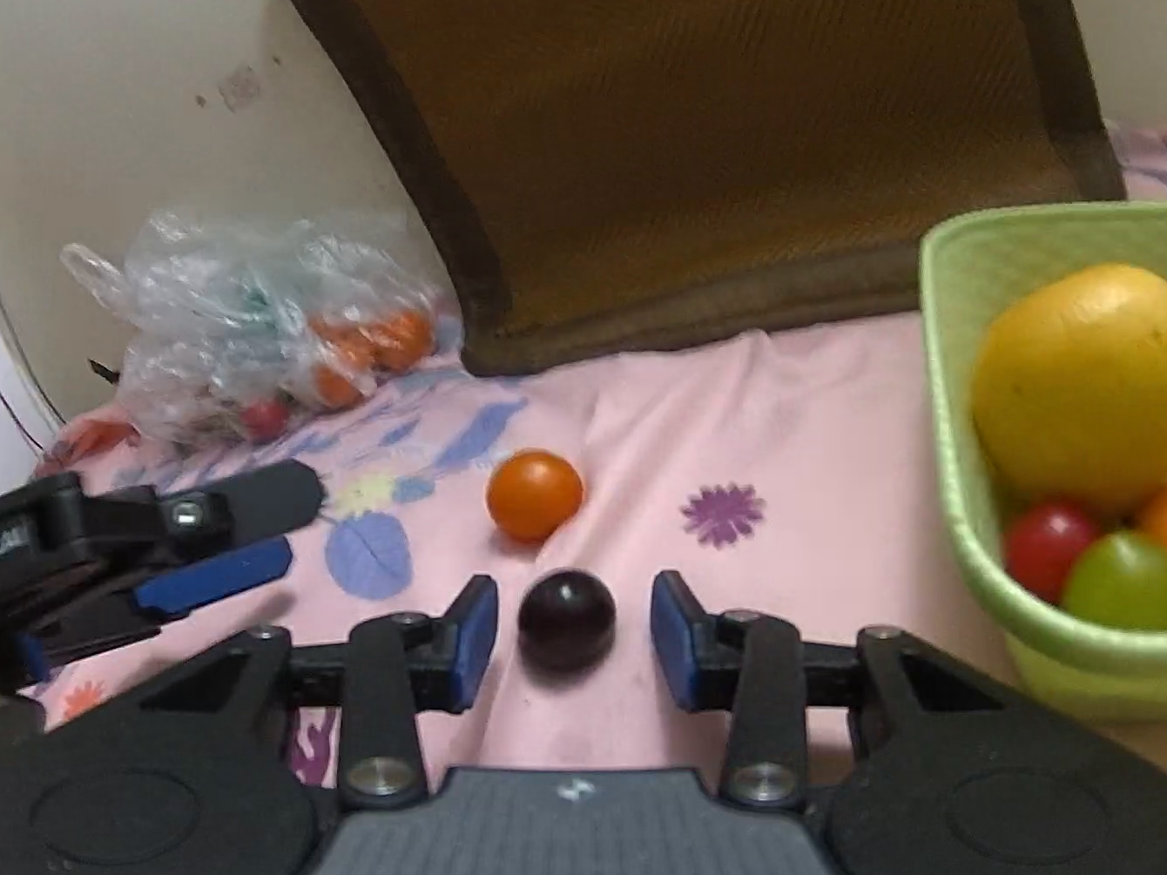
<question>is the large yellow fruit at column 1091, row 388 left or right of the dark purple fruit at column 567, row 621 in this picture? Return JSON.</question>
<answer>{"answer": "right"}</answer>
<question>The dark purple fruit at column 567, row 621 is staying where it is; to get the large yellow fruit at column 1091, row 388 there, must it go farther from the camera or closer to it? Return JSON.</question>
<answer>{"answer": "farther"}</answer>
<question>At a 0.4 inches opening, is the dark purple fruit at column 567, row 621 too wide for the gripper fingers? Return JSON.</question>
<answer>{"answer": true}</answer>
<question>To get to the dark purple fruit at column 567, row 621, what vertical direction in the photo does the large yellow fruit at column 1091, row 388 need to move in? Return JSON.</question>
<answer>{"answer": "down"}</answer>
